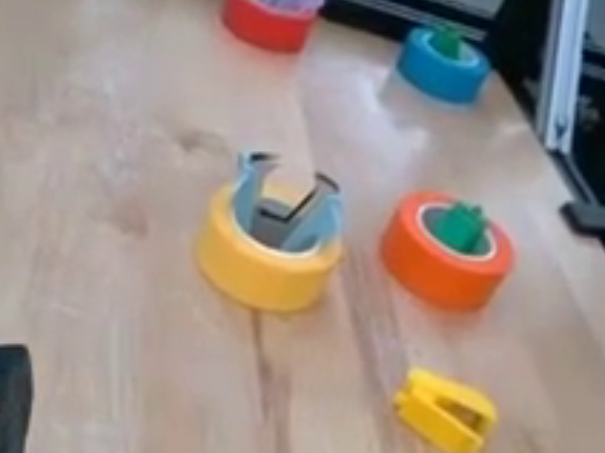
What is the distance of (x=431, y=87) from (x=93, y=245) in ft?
1.093

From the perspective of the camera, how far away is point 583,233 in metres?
0.567

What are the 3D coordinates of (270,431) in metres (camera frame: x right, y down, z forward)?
(-0.012, 0.076, 0.346)

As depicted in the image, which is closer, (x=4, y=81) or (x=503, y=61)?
(x=4, y=81)

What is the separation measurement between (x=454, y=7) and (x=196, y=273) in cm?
43.6

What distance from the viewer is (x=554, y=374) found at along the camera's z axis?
44.2 cm

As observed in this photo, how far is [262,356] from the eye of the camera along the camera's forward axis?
14.83 inches

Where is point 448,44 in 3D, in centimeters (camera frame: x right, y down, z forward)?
(10.3, -13.0, 66.8)

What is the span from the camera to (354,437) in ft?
1.184

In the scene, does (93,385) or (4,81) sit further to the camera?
(4,81)

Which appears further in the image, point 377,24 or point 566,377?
point 377,24

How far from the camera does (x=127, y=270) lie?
0.386 meters

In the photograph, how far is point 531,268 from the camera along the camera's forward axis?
513 mm

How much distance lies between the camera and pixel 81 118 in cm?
46.4

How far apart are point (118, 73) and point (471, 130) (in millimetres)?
246

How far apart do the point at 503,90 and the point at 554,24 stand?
0.060m

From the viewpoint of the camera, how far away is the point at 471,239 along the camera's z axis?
45.8cm

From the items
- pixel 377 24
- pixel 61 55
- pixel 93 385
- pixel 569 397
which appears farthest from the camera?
pixel 377 24

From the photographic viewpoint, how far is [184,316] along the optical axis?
1.240 feet

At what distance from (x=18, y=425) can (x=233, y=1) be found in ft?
1.759

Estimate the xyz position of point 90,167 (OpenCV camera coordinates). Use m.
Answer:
(-0.101, -0.028, 0.434)

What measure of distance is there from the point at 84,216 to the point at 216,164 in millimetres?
93

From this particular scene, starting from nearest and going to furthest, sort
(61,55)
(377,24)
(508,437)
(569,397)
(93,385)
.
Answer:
(93,385) < (508,437) < (569,397) < (61,55) < (377,24)
